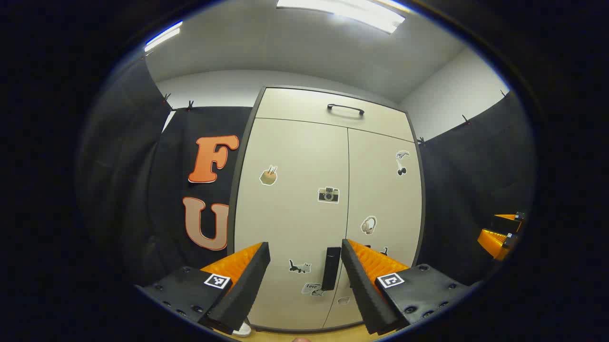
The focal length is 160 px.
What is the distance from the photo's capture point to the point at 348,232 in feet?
1.048

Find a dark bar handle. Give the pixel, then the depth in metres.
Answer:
(361, 112), 0.415 metres

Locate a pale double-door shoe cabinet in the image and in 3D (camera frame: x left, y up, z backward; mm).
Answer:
(304,209), at (-2, -92, -329)

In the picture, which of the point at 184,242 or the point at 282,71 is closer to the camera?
the point at 184,242

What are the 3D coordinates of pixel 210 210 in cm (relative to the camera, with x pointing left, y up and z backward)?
(47.5, -21.7, -64.7)

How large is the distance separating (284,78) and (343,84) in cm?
91.9

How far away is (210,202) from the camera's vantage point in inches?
25.81

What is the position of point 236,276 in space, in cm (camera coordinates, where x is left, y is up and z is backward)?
(4.7, -8.1, -7.4)

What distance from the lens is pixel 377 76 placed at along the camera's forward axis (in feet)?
5.279

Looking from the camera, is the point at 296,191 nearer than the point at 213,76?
Yes

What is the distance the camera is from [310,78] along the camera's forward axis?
1.768 meters

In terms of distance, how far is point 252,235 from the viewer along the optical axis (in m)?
0.300

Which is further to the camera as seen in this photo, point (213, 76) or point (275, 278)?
point (213, 76)

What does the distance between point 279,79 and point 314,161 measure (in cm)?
189.0

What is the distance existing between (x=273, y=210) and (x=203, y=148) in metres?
0.700

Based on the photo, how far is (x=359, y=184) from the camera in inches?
13.93

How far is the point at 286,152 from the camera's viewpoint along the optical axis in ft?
1.196

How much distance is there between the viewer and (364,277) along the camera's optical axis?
0.072 m

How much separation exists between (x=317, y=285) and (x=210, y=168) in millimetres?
764
